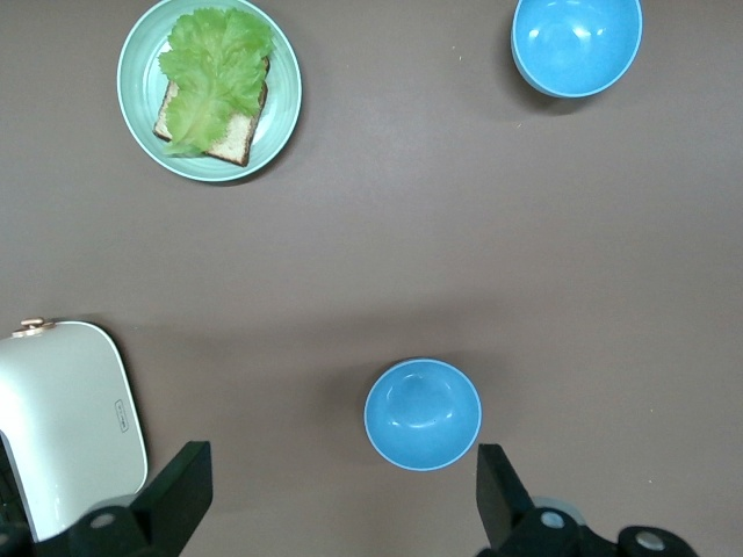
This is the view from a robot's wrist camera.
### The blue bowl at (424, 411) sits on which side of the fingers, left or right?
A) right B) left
A

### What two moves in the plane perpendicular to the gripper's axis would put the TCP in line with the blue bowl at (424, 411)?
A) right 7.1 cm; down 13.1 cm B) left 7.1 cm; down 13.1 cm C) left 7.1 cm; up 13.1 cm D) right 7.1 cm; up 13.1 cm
A

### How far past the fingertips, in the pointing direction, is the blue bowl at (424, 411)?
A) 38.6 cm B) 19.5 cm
A

